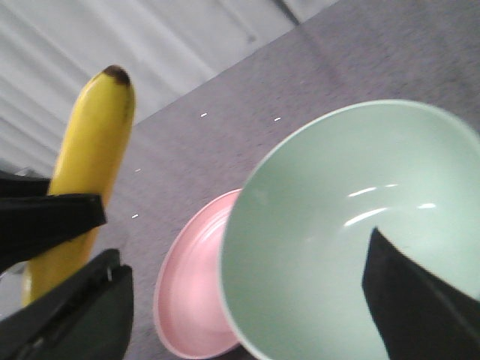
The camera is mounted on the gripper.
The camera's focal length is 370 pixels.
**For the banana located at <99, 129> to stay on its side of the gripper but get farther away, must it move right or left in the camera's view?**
left

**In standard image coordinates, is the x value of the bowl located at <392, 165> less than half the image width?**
no

